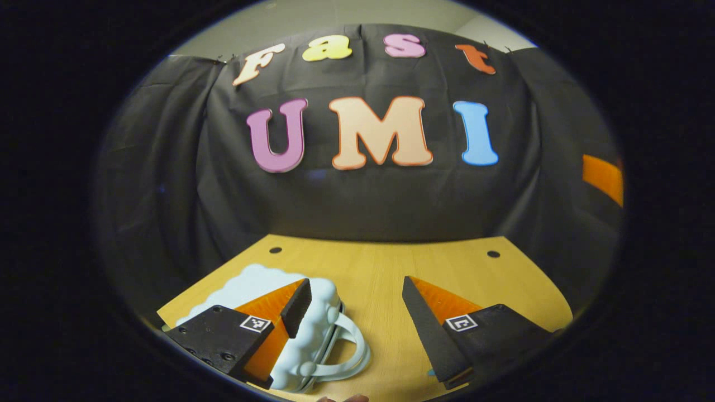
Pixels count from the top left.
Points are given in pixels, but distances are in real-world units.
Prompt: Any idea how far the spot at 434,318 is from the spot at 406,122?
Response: 0.621m

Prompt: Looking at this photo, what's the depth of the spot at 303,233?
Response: 0.722m

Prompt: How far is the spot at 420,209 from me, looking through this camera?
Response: 0.623m

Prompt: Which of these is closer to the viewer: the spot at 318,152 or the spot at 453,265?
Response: the spot at 453,265

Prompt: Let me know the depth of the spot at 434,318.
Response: 0.075m

